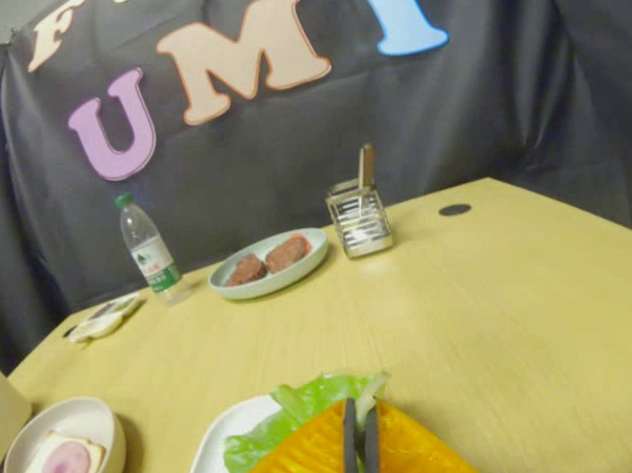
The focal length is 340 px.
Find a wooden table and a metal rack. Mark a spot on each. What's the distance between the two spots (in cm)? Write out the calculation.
Wooden table: pixel (527, 321), depth ≈ 26.8 cm
Metal rack: pixel (360, 218), depth ≈ 51.1 cm
Difference in the image plane ≈ 20.3 cm
Depth difference = 51.1 - 26.8 = 24.3 cm
Straight-line distance = sqrt(difference in the image plane^2 + depth difference^2) = sqrt(20.3^2 + 24.3^2) = 31.7 cm
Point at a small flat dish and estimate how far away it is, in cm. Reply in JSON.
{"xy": [104, 319], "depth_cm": 56.8}
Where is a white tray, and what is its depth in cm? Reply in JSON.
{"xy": [213, 441], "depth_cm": 21.9}
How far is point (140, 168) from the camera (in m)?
0.765
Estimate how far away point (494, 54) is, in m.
0.627
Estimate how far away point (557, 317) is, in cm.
25.6
